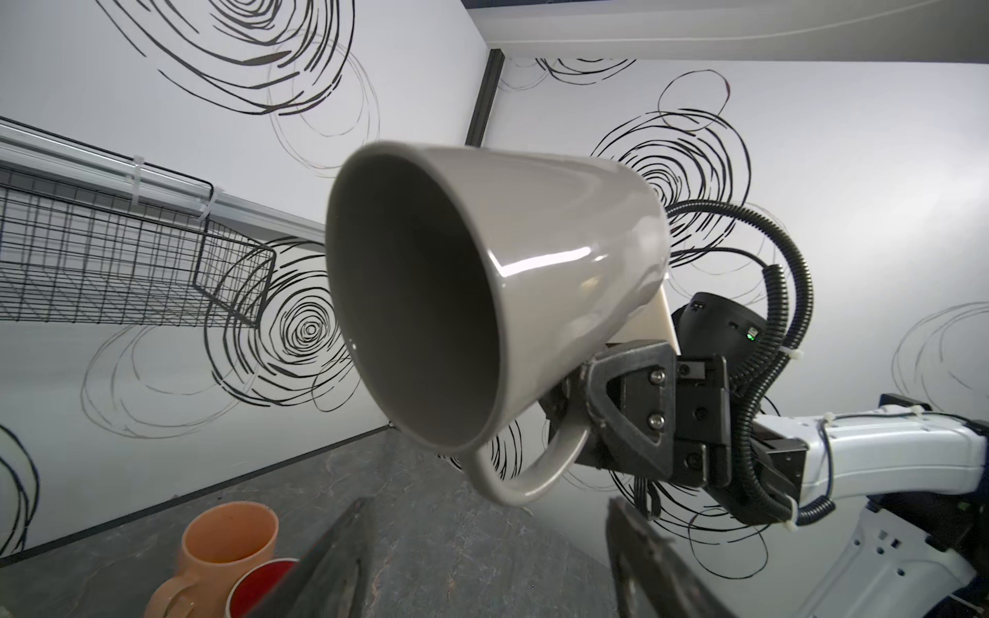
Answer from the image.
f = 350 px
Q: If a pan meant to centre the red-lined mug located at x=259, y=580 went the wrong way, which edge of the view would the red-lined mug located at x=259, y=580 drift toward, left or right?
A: Left
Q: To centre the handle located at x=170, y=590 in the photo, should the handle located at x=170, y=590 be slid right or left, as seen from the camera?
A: Right
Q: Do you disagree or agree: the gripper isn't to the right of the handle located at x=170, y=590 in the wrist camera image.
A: Disagree
